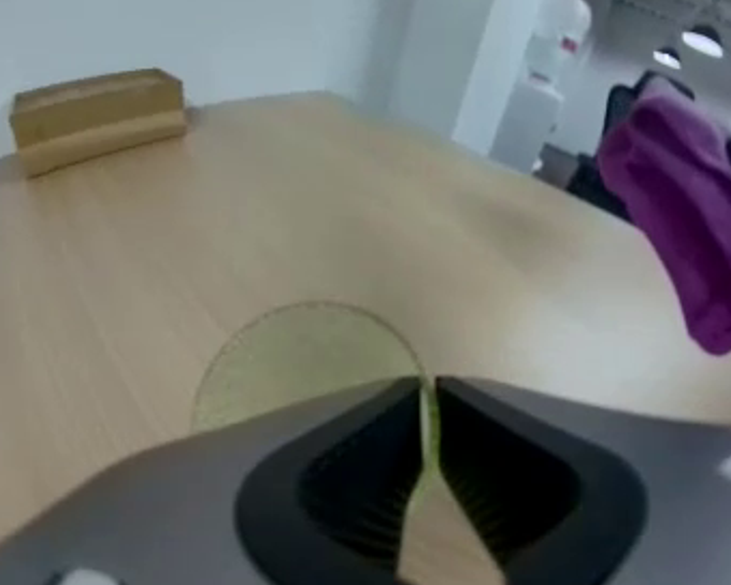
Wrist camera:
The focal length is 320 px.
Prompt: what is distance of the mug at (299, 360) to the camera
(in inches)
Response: ~5.3 inches

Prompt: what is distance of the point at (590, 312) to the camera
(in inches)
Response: ~11.6 inches

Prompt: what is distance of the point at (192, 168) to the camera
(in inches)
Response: ~14.5 inches

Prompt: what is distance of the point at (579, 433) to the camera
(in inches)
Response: ~2.6 inches

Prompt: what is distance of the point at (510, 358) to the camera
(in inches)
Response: ~9.9 inches

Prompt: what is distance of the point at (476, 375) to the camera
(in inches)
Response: ~9.4 inches

